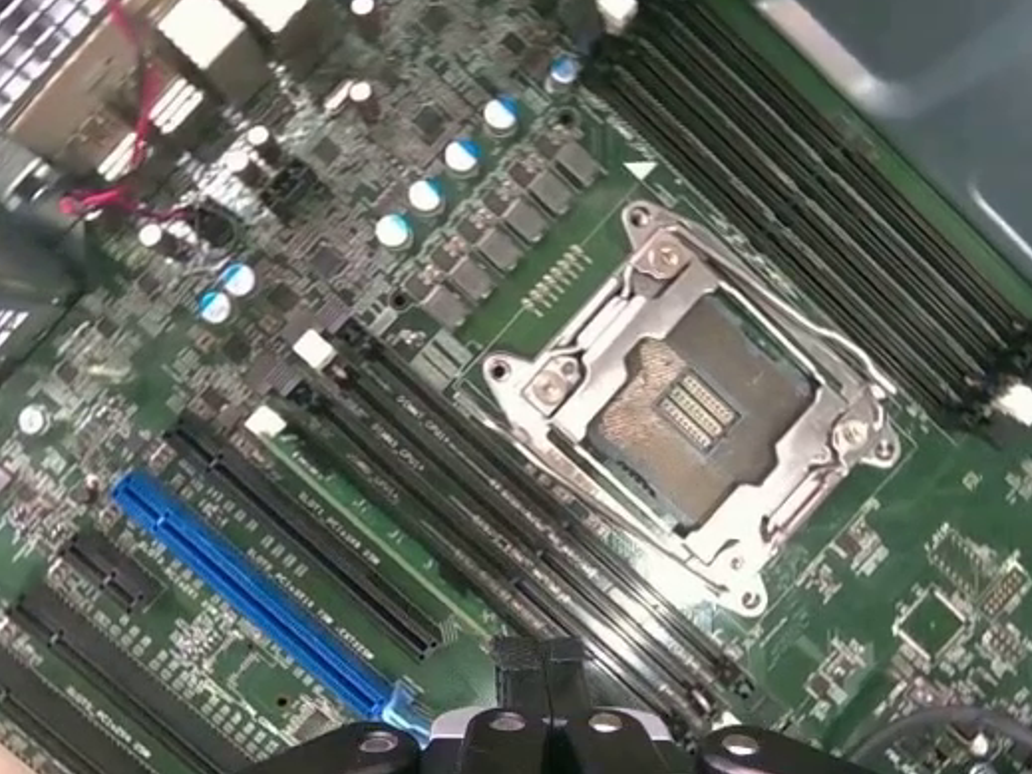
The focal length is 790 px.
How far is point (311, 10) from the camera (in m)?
0.185
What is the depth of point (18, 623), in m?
0.199
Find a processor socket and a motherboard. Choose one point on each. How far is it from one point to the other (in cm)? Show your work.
Processor socket: at (692, 402), depth: about 21.4 cm
Motherboard: at (533, 313), depth: about 21.3 cm
Difference across the image: about 5.0 cm
Depth difference = 21.4 - 21.3 = 0.1 cm
Distance = sqrt(difference across the image^2 + depth difference^2) = sqrt(5.0^2 + 0.1^2) = 5.0 cm
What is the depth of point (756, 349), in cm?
21.3
